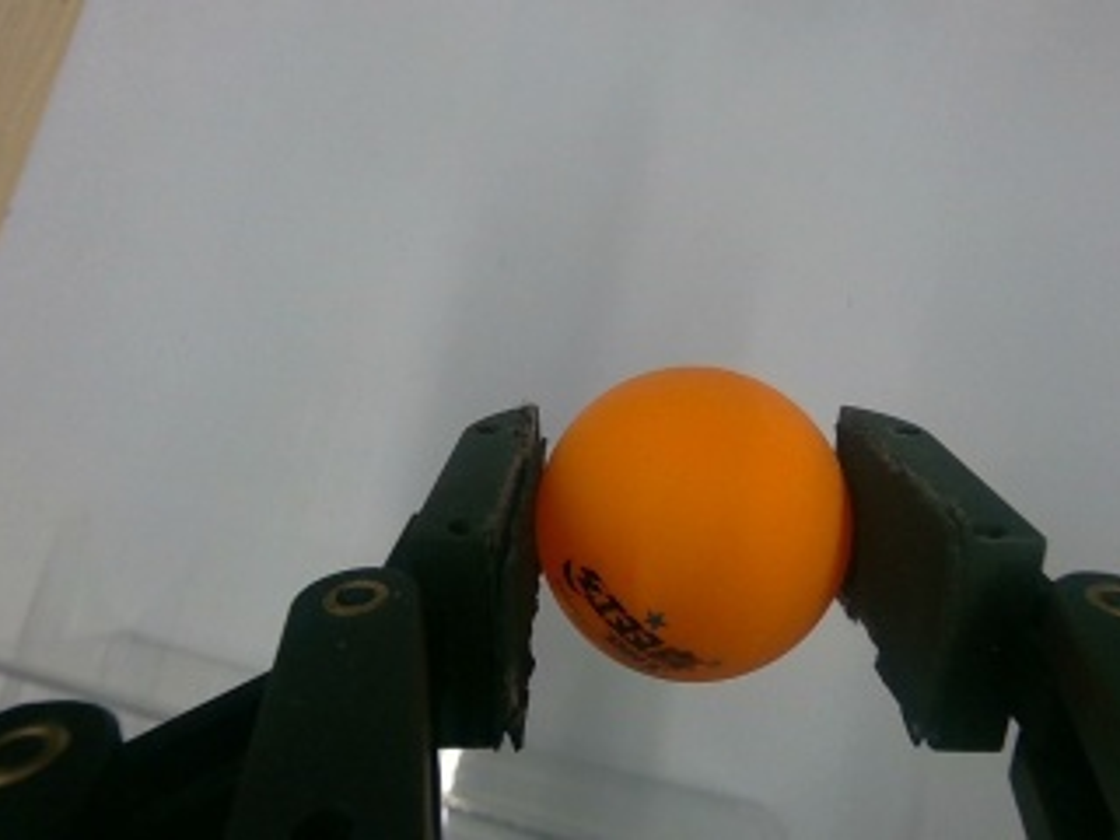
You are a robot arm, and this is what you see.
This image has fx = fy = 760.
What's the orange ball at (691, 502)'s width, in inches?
1.3 inches
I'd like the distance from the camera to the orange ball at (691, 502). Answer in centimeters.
7.3 centimeters
